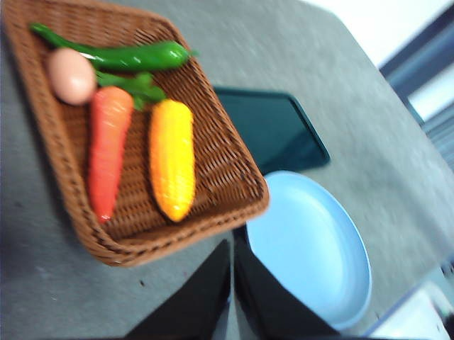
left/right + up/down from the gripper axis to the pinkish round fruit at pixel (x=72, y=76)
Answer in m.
left: 0.156 m, then up: 0.046 m

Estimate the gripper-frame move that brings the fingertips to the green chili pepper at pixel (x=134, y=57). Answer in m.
left: 0.116 m, then up: 0.063 m, then forward: 0.296 m

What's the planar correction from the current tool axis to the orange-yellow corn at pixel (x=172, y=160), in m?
left: 0.060 m, then down: 0.030 m

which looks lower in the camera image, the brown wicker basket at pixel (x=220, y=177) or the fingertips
the fingertips

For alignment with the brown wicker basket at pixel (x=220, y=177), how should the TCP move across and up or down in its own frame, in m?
left: 0.015 m, then down: 0.067 m

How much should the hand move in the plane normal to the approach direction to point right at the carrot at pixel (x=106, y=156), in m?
left: 0.116 m, then down: 0.020 m

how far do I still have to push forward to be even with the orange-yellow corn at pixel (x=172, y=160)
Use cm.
about 19.5 cm

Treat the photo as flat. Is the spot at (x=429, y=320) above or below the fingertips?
below

